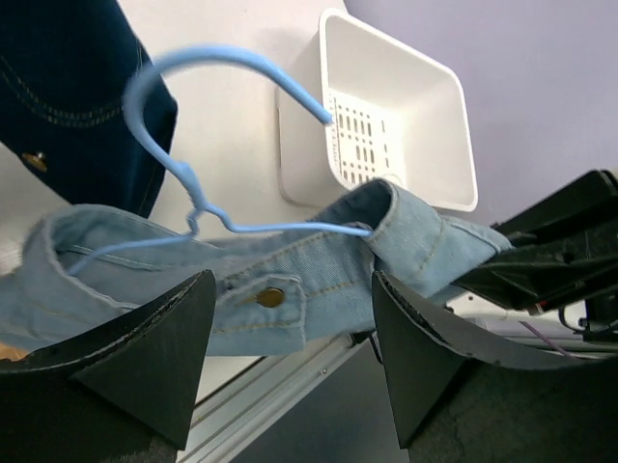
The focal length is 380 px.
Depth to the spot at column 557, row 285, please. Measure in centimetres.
26 cm
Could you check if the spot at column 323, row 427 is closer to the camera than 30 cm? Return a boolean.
False
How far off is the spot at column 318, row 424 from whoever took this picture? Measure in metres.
0.60 m
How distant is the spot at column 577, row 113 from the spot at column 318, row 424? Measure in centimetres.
69 cm
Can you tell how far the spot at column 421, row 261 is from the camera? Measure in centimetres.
22 cm
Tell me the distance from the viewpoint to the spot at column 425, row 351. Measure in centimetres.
8 cm
